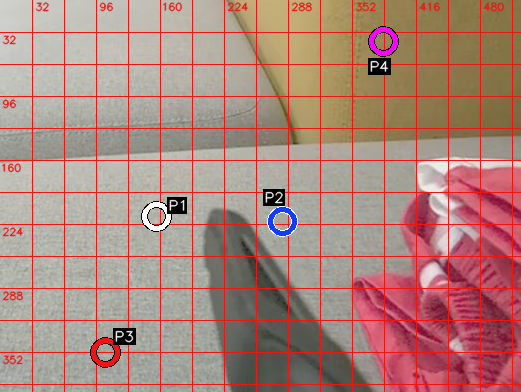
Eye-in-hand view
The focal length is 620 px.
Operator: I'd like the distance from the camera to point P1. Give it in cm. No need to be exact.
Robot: 39
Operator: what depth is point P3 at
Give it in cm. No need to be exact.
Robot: 29
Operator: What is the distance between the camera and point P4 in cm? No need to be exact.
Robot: 60
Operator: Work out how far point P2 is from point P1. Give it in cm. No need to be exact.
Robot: 8
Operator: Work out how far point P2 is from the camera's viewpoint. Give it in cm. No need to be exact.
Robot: 40
